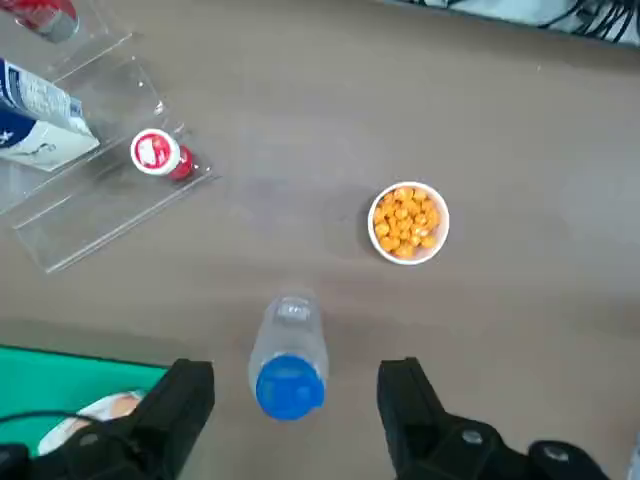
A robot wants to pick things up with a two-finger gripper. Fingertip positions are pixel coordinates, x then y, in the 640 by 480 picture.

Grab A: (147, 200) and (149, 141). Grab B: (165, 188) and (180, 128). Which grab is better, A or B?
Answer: B

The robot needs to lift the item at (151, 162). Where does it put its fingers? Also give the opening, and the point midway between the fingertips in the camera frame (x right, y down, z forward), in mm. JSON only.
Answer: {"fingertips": [[153, 182], [172, 128]], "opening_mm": 75, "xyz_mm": [-210, -116, 505]}

